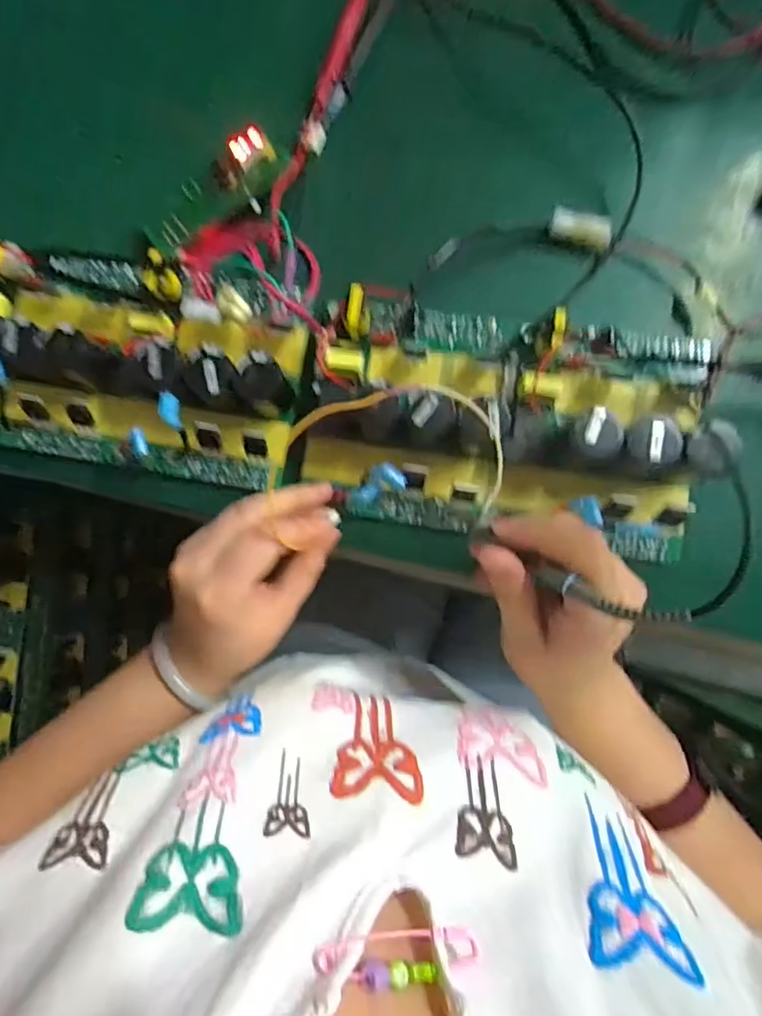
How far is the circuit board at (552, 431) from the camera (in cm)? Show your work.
Edge pixels: (313, 388), (740, 453)
Physical size ≈ 25.8 cm
Apparent size = √((740 − 313)² + (453 − 388)²) = 432 px
Focal length ≈ 560 px
Depth = focal length × physical size ÷ apparent size = 560 × 25.8 ÷ 432 = 33.4 cm
